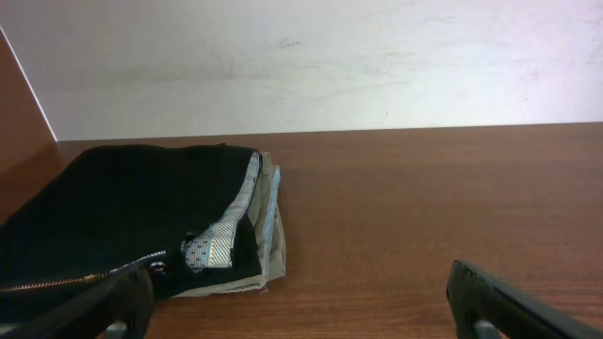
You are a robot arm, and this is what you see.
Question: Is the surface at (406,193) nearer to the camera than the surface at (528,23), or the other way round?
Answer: surface at (406,193)

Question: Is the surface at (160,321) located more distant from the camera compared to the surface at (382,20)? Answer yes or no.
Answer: no

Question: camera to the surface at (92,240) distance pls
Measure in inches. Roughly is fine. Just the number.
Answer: 10

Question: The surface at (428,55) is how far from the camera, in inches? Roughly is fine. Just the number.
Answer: 22

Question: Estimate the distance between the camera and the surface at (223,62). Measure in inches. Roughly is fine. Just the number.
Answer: 22

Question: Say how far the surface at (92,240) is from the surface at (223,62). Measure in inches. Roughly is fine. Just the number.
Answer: 16

